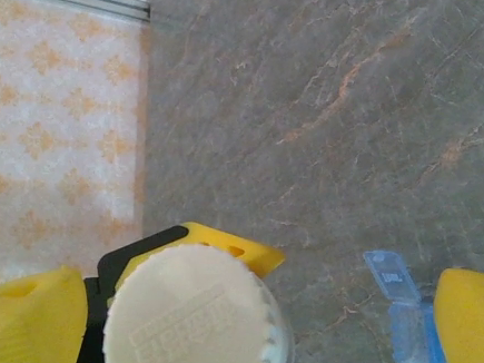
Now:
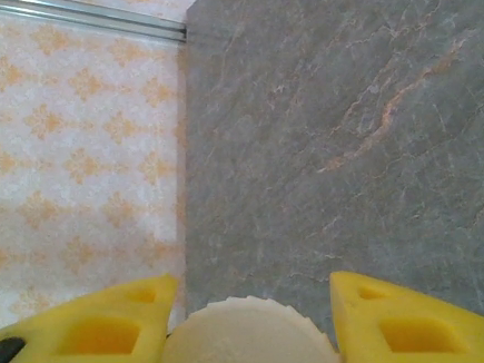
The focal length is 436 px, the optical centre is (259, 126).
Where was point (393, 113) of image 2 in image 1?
[349, 85]
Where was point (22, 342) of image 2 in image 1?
on the gripper
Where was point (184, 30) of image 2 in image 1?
[148, 9]
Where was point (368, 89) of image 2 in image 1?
[327, 63]
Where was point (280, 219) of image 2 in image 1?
[239, 191]
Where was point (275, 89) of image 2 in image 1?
[238, 65]
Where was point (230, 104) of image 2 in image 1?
[193, 81]
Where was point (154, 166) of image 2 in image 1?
[112, 144]
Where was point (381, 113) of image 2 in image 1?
[338, 85]
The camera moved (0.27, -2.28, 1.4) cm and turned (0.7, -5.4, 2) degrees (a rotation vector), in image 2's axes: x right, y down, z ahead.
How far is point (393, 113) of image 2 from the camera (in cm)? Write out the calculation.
Match in image 1: (349, 85)
Lens distortion: small
Corrected for the turn = (349, 85) rotated by (-0.7, 5.4, -2) degrees = (391, 86)
Disparity in y = 86 − 113 = -27 px
Pixels from centre = 86 − 126 = -40 px
Depth = (focal length × move down − pixels from centre × move ahead) ÷ disparity = (436 × (-2.28) − (-40) × 1.4) ÷ (-27) = (-994.08 − (-56)) ÷ (-27) = -938.08 ÷ (-27) = 34.7 cm
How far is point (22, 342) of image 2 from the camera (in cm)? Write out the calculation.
Match in image 1: it moves with the camera, so can't triangulate
Depth by eye ≈ 6.2 cm
